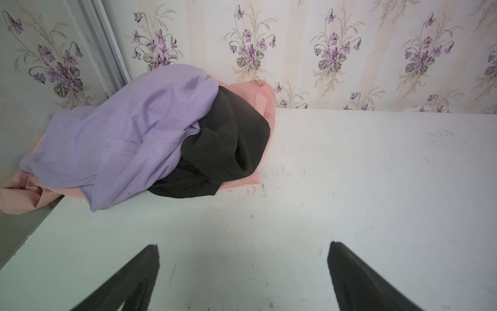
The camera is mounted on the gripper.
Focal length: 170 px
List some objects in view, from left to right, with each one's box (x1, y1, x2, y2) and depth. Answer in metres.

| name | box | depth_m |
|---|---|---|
| purple cloth | [20, 65, 218, 211] | 0.231 |
| black cloth | [148, 87, 270, 198] | 0.199 |

